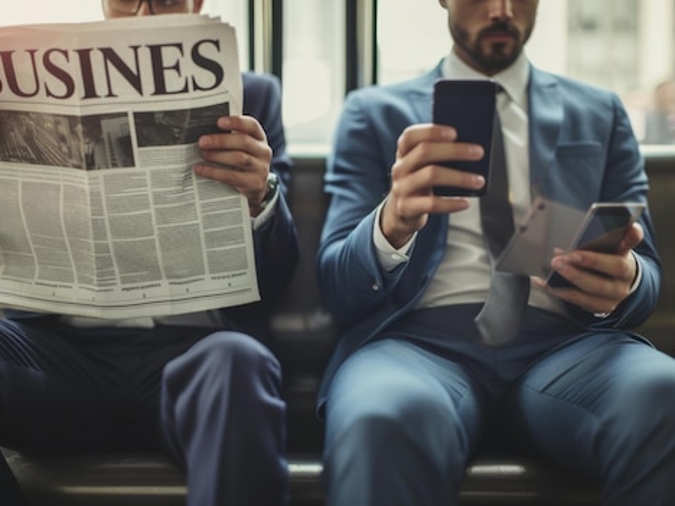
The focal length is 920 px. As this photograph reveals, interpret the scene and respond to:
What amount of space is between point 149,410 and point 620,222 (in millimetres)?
808

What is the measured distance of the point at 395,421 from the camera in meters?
1.22

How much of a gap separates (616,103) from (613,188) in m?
0.18

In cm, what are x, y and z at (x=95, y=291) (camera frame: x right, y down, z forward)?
(-39, 6, 148)

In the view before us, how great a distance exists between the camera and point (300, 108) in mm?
2955

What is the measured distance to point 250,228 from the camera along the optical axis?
4.91 feet

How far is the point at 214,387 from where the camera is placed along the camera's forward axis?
4.15 feet

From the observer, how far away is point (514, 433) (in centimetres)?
156

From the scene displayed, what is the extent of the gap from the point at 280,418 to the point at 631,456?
0.48 metres

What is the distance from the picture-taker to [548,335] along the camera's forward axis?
5.41 ft

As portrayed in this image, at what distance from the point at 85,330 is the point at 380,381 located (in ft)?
1.92

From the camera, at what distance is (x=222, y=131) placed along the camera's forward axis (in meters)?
1.44

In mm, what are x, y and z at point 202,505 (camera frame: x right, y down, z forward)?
(-182, 341, 1236)

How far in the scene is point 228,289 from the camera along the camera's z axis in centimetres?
149

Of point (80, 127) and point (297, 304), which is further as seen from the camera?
point (297, 304)

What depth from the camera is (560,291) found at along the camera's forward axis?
1478mm

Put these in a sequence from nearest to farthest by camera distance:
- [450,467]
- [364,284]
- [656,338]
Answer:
1. [450,467]
2. [364,284]
3. [656,338]

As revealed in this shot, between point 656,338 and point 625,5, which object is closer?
point 656,338

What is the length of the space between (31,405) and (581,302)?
882 millimetres

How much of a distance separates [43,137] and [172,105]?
8.4 inches

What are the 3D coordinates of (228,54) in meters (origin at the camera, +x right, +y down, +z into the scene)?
(-0.16, -0.30, 1.39)

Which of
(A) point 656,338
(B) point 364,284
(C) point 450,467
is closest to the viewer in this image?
(C) point 450,467

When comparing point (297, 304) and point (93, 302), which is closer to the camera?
point (93, 302)
